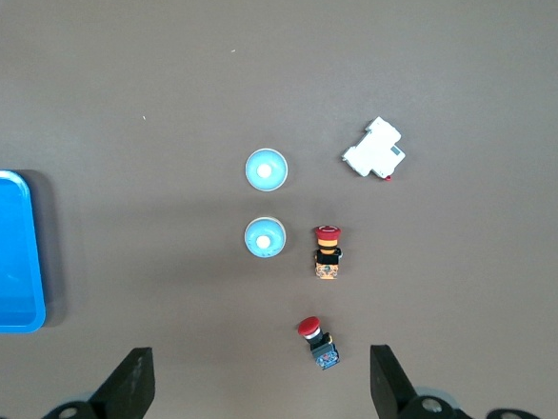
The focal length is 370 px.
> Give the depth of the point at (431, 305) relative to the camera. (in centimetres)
57.9 centimetres.
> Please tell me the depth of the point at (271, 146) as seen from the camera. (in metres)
0.560 metres.
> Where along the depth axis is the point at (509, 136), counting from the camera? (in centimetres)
53.4 centimetres.
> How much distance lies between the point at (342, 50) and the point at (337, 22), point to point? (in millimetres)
40 millimetres.
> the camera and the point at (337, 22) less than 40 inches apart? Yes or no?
Yes.
